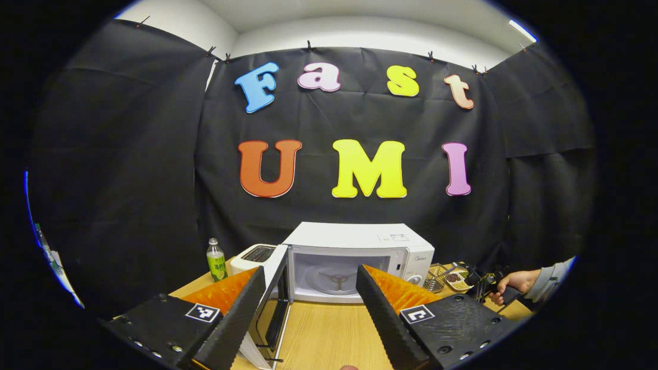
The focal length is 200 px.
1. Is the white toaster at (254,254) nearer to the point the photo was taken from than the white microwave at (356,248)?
no
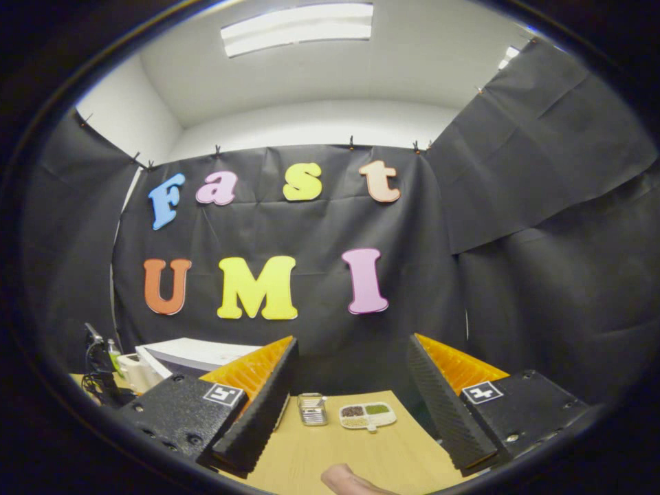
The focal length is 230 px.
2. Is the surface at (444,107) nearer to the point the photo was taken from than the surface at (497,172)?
no
